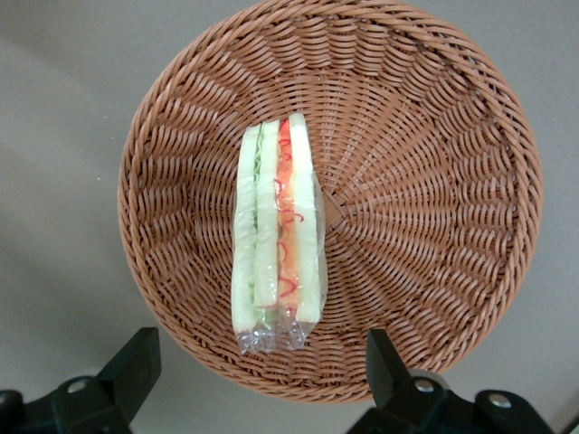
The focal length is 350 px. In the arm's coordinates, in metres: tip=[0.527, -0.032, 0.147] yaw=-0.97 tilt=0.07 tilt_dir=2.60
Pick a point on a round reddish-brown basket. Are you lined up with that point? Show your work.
Round reddish-brown basket: pixel (433, 181)
Going straight down, the gripper lands at: (270, 314)
Error right in the picture: about 0.115 m
Error up in the picture: about 0.060 m
Picture right, in the arm's axes = (cos(yaw), sin(yaw)) = (cos(-0.97), sin(-0.97)) = (0.565, -0.825)
Picture up, in the arm's axes = (-sin(yaw), cos(yaw)) = (0.825, 0.565)
Move = error right * picture right + error up * picture up = 0.115 * (0.565, -0.825) + 0.060 * (0.825, 0.565) = (0.114, -0.061) m
Goal = tip + move = (0.527, -0.032) + (0.114, -0.061) = (0.641, -0.093) m
Length of the move = sqrt(0.114^2 + (-0.061)^2) = 0.129 m
Lined up (within 0.02 m)? 0.129 >= 0.02, so no
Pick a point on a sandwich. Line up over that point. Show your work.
Sandwich: pixel (276, 235)
Going straight down, the gripper lands at: (270, 314)
Error right in the picture: about 0.000 m
Error up in the picture: about 0.036 m
Picture right, in the arm's axes = (cos(yaw), sin(yaw)) = (cos(-0.97), sin(-0.97)) = (0.565, -0.825)
Picture up, in the arm's axes = (-sin(yaw), cos(yaw)) = (0.825, 0.565)
Move = error right * picture right + error up * picture up = 0.000 * (0.565, -0.825) + 0.036 * (0.825, 0.565) = (0.030, 0.020) m
Goal = tip + move = (0.527, -0.032) + (0.030, 0.020) = (0.557, -0.012) m
Length of the move = sqrt(0.030^2 + 0.020^2) = 0.036 m
Lined up to begin with (within 0.02 m)? 0.036 >= 0.02, so no
